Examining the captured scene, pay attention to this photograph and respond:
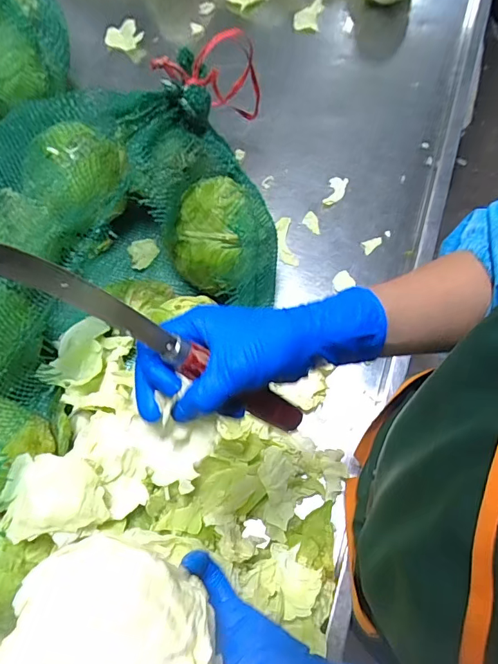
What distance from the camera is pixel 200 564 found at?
0.855 ft

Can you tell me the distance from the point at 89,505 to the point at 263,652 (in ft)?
0.856

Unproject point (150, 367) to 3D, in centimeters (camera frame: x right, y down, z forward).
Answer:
(-6.1, 2.4, 27.8)

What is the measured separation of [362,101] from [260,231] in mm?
368

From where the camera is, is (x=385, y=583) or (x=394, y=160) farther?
(x=394, y=160)

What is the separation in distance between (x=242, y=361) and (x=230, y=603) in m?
0.145

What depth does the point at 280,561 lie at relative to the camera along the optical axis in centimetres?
47.0

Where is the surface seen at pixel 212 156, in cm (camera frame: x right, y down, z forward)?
(-4.4, -20.3, 57.8)

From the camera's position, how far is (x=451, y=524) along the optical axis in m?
0.231

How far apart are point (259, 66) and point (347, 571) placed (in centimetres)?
79.8

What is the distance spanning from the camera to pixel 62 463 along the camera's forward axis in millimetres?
461

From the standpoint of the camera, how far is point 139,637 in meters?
0.182

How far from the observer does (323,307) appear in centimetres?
30.1

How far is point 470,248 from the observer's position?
353 millimetres

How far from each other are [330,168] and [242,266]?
296 mm

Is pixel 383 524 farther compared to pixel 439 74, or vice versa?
pixel 439 74

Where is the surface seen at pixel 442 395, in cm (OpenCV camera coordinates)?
(12.7, 4.4, 28.9)

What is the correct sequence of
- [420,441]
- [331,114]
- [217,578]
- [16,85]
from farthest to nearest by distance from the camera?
[331,114] > [16,85] > [420,441] > [217,578]

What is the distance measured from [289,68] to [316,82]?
0.175 feet

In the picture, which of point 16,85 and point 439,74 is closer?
point 16,85

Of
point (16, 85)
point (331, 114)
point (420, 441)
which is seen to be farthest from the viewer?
point (331, 114)

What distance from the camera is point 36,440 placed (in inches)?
18.93

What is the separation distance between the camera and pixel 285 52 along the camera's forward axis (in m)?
0.877
